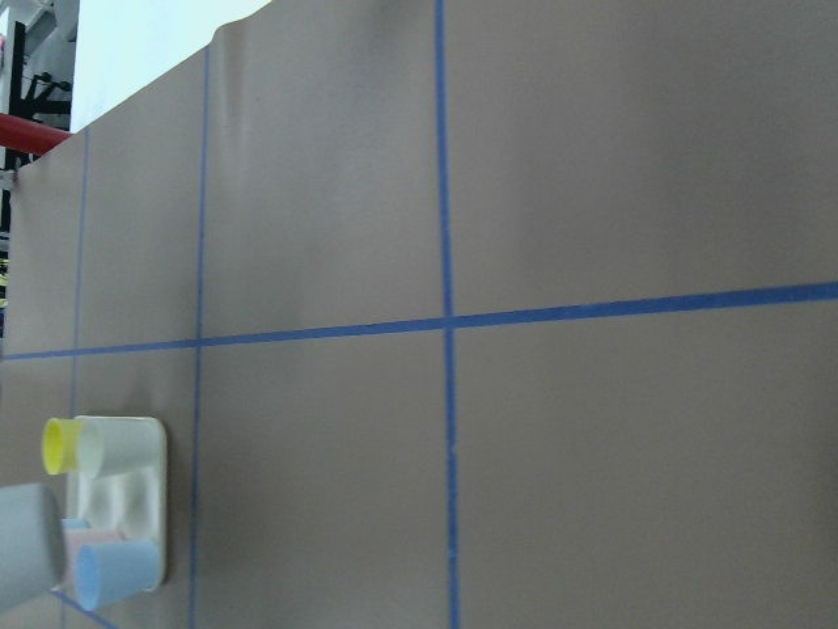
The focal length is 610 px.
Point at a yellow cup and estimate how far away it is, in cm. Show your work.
Position in the image: (59, 439)
Edges: (57, 473), (64, 419)
Size in pixels = sqrt((64 - 57)^2 + (473 - 419)^2) = 54 px
Real size: about 6.4 cm
Depth = focal length * real size / size in pixels = 610 * 6.4 / 54 = 72.3 cm
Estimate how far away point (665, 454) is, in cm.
40.5
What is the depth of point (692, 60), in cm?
38.6
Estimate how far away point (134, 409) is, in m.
0.864
